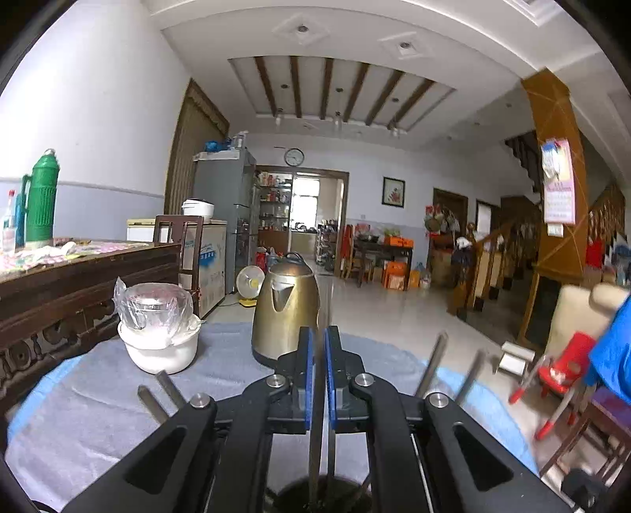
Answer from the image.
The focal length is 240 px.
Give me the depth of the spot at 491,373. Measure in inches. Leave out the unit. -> 52.7
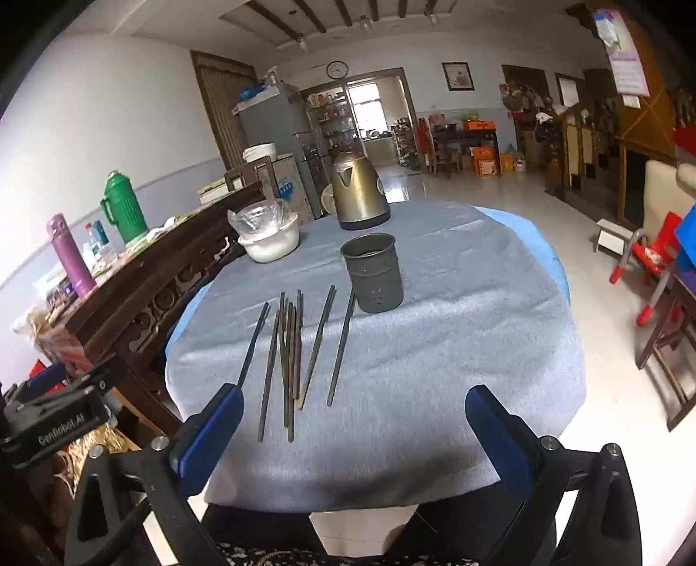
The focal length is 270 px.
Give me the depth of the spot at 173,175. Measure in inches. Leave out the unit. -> 58.3
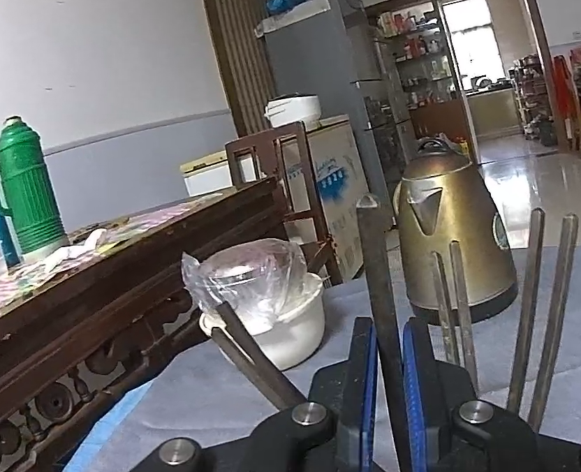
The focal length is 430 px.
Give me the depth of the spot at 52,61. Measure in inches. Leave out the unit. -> 58.7
